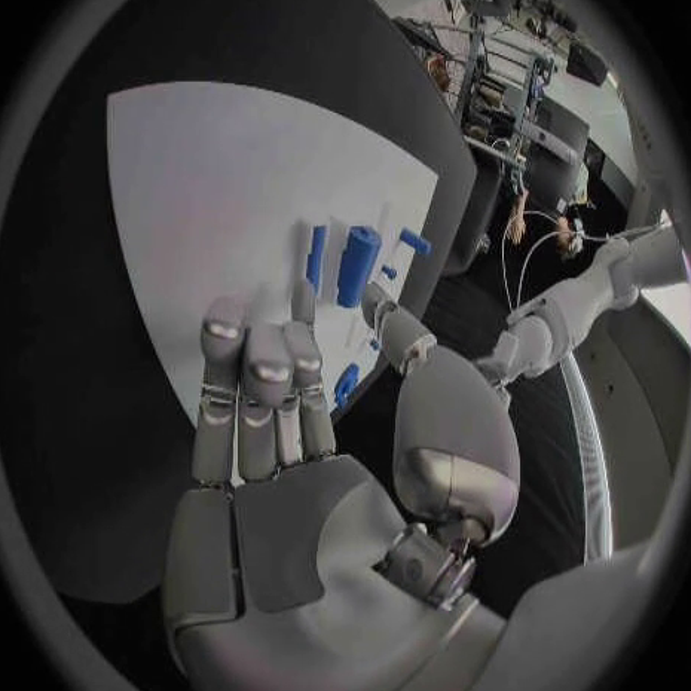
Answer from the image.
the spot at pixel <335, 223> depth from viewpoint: 159 millimetres.
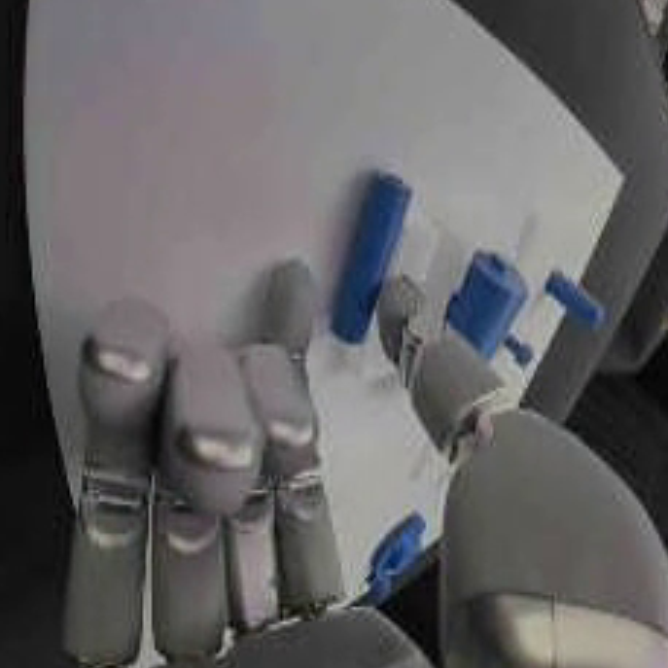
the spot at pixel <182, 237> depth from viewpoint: 101 millimetres.
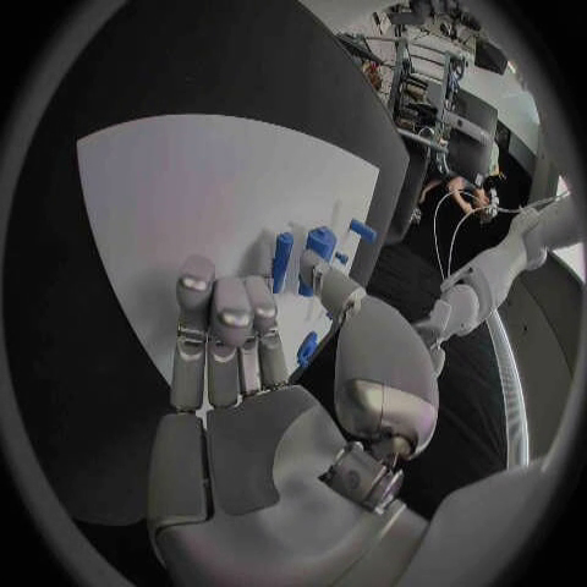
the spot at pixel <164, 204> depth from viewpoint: 68 millimetres.
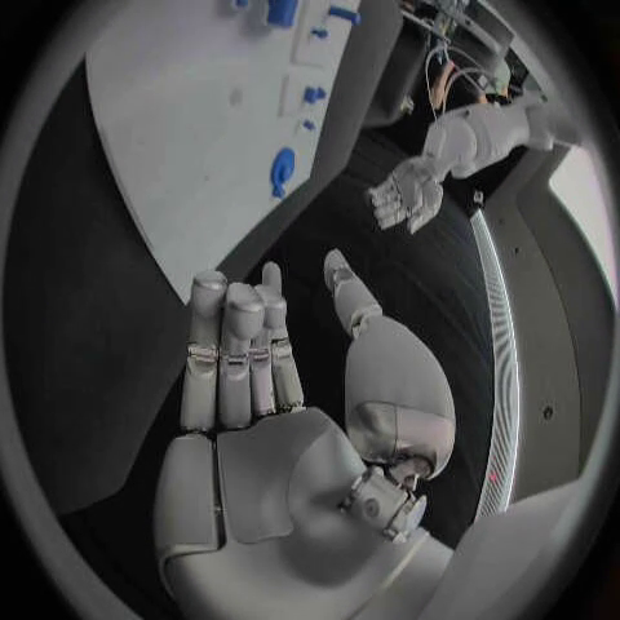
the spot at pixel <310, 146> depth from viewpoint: 339 millimetres.
